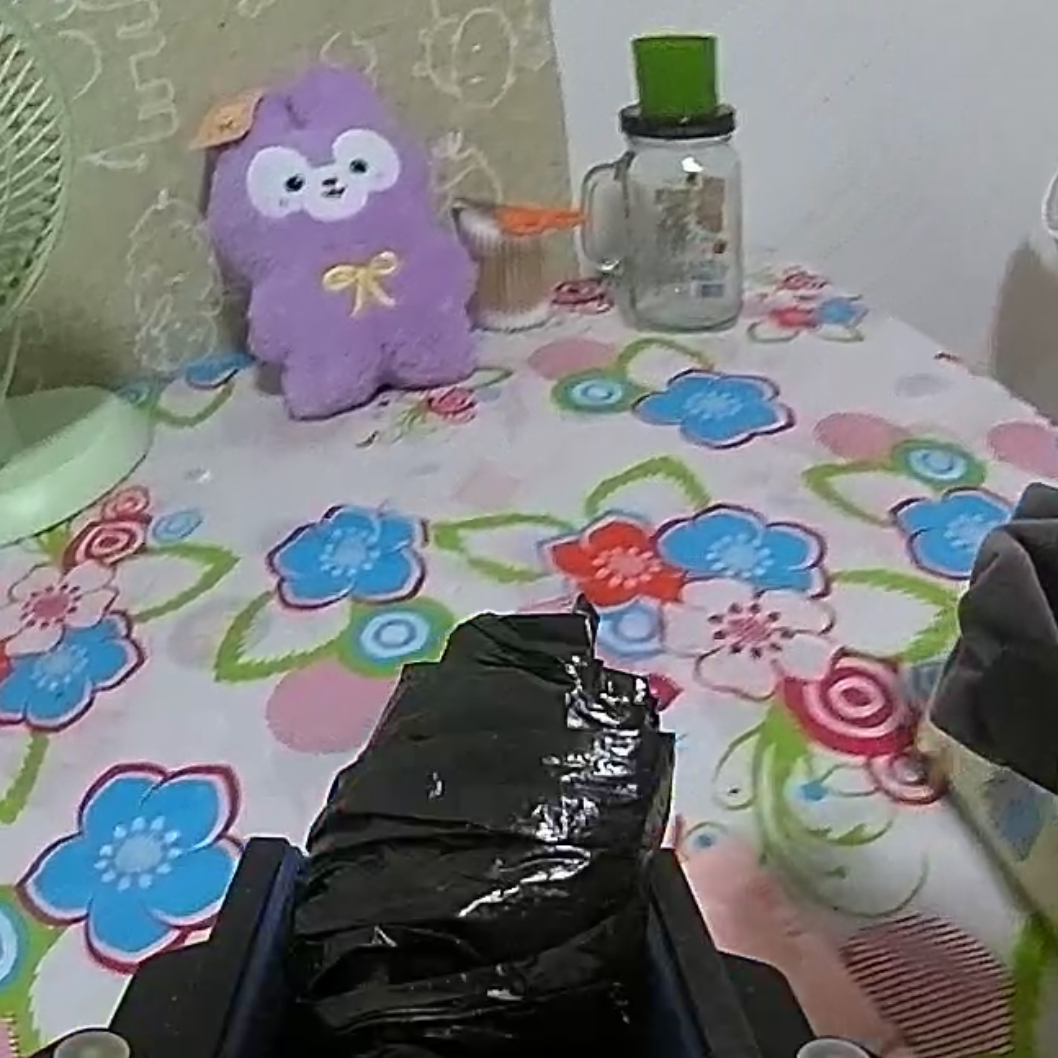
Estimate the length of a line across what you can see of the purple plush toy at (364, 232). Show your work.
True size ≈ 12.8 cm
Endpoints: (233, 278), (436, 207)
Size in the image = √((436 - 233)² + (278 - 207)²) = 215 px
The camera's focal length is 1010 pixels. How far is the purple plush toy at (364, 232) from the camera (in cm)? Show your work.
Depth = focal length × true size / size in the image = 1010 × 12.8 / 215 = 60.1 cm
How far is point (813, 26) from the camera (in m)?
0.65
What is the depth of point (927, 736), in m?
0.30
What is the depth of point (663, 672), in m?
0.37
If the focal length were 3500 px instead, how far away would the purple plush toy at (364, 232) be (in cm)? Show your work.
Depth = focal length × true size / size in the image = 3500 × 12.8 / 215 = 208.4 cm
